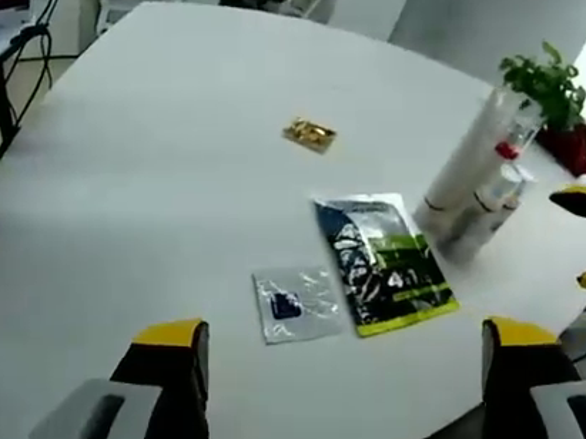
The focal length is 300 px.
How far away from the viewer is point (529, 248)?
0.358m

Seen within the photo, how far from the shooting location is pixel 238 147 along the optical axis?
0.352m

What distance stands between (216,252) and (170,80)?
0.329 meters

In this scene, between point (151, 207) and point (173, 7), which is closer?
point (151, 207)

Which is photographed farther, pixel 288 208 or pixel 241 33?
pixel 241 33

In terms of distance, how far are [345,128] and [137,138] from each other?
304 millimetres

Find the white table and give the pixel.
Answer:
[154,144]

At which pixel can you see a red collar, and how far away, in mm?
(506,151), 259 mm

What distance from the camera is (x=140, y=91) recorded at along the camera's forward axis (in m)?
0.384

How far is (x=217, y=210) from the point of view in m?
0.283

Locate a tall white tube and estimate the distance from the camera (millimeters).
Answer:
(474, 150), 252 millimeters

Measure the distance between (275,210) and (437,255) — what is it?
0.184 m

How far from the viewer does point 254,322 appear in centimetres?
22.0

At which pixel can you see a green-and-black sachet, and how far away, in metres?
(384, 260), 0.284 metres

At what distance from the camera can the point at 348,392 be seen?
0.195m

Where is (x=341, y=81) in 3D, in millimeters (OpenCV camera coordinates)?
(96, -289, 582)

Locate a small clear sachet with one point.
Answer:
(295,304)

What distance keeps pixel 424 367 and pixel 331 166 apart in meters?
0.256

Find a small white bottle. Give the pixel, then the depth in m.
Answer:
[469, 223], 0.270 m

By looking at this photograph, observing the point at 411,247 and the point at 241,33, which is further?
the point at 241,33

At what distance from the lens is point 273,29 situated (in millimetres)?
764

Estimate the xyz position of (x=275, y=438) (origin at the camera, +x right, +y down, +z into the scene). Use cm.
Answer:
(-1.9, 14.7, 16.3)

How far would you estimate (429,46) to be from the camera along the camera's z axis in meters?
2.728
